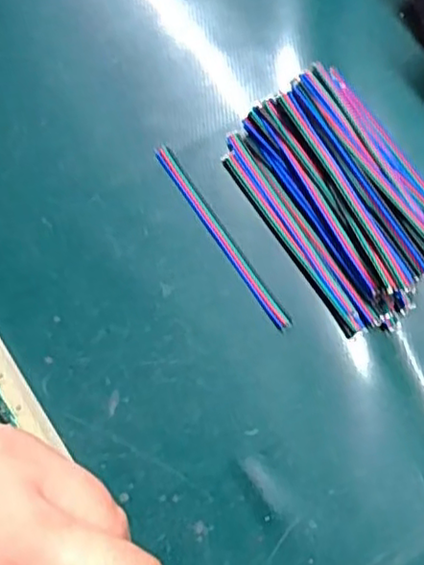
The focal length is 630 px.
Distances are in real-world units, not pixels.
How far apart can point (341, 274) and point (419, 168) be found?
6.6cm

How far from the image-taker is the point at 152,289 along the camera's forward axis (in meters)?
0.268

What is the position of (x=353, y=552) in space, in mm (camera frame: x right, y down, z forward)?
(54, 100, 236)

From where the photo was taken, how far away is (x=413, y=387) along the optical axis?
0.249 metres

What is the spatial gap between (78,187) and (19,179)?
0.99 inches

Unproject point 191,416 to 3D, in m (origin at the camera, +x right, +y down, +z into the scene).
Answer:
(-0.007, 0.052, 0.254)

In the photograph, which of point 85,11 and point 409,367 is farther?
point 85,11

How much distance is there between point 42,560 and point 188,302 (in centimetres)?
13.0

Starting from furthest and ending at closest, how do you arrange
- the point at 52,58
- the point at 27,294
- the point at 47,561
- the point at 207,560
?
the point at 52,58
the point at 27,294
the point at 207,560
the point at 47,561

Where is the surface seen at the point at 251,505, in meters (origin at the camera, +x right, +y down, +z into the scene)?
(0.016, 0.083, 0.243)

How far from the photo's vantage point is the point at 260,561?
0.238 metres

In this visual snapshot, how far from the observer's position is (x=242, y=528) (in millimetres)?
242

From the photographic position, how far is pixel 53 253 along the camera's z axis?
0.904ft

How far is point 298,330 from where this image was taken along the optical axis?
0.258 metres

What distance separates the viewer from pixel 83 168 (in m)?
0.285

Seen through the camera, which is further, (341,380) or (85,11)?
(85,11)

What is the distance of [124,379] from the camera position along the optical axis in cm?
26.0

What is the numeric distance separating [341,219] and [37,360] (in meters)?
0.134

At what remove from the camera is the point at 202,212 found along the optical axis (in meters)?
0.276

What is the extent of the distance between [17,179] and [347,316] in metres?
0.154

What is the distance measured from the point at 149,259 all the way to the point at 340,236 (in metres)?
0.081

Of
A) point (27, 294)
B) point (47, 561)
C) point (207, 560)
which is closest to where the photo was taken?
point (47, 561)
